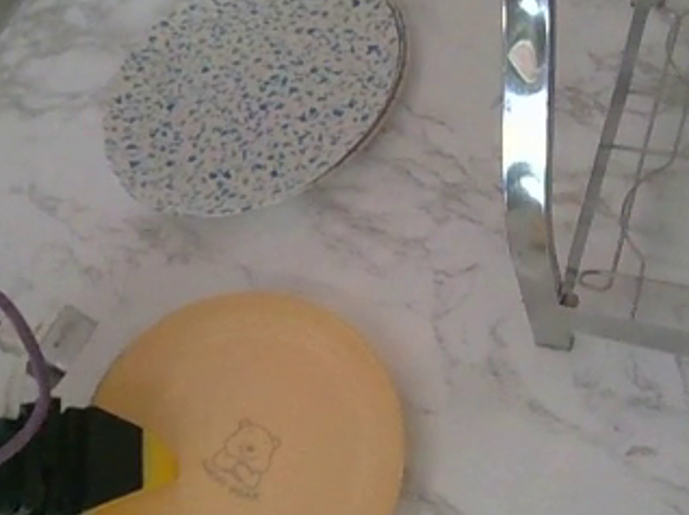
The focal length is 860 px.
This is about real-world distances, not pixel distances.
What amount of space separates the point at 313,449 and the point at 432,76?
29.1cm

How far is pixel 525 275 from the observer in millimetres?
445

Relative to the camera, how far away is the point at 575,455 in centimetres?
48.2

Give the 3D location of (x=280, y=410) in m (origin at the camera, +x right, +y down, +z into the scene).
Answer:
(-0.041, 0.096, 0.536)

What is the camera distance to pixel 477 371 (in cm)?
52.1

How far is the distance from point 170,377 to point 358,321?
132 millimetres

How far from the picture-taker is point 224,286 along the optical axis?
23.91 inches

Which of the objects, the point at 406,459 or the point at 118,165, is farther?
the point at 118,165

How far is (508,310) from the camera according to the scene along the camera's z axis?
53.4cm

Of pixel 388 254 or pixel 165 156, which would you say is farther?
pixel 165 156

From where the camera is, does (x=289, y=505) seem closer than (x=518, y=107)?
No

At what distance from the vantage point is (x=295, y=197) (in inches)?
24.61

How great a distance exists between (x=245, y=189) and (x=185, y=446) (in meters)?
0.192

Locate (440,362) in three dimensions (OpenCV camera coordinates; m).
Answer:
(0.057, 0.064, 0.530)

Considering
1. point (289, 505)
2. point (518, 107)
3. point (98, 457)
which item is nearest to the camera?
point (518, 107)

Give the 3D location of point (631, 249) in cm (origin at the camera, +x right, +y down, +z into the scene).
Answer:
(16.8, -0.5, 52.9)

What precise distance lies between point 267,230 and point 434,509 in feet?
0.765

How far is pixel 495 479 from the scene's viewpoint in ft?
1.599

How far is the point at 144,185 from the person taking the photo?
65.1cm

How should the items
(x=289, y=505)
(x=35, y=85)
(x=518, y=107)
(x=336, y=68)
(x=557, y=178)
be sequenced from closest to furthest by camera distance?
(x=518, y=107), (x=289, y=505), (x=557, y=178), (x=336, y=68), (x=35, y=85)

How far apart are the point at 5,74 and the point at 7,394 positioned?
14.21 inches

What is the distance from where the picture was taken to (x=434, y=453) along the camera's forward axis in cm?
50.5

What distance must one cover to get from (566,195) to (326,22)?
0.245m
